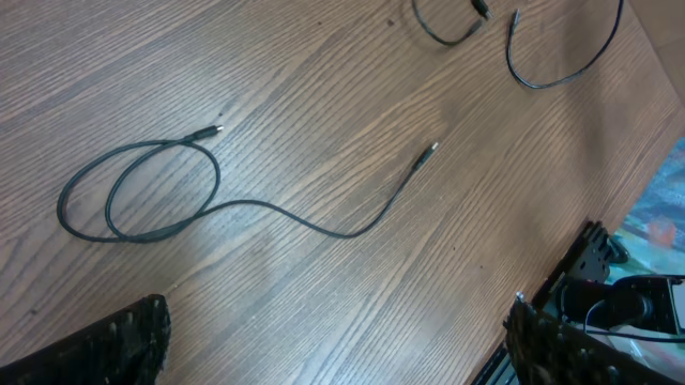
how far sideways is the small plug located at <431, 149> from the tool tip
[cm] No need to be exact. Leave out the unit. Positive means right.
+12

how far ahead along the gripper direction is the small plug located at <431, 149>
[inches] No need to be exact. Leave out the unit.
15

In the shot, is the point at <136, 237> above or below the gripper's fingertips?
above

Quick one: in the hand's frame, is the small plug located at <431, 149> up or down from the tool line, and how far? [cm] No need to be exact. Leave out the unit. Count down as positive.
+9

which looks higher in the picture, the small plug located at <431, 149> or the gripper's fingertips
the small plug located at <431, 149>

